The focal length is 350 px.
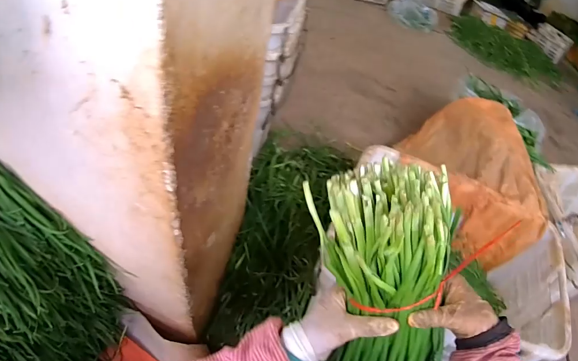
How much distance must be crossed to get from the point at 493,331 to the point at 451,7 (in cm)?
430.4

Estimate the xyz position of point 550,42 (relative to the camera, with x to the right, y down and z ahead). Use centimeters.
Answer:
(341.5, -167.2, 338.0)

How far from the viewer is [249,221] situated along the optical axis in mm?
1043

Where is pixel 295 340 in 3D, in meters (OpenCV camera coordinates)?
(0.007, 0.166, 0.340)

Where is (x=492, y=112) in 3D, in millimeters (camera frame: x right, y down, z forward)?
(760, -236, 1143)

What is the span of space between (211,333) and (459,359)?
0.691m

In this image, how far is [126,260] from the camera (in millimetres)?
638

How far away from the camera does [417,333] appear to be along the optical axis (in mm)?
340

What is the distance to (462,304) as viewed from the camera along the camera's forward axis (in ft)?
1.058

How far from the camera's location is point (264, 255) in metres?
1.031

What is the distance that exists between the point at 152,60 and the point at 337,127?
1318 millimetres

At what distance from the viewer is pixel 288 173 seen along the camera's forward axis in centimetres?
115.6

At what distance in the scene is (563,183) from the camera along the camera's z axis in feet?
3.694

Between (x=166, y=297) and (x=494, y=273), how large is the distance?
1023 mm

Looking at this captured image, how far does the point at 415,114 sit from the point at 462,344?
1615 mm

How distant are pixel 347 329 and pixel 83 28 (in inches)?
15.75

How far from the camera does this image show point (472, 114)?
1.164m

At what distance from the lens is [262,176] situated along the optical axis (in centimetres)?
112.3
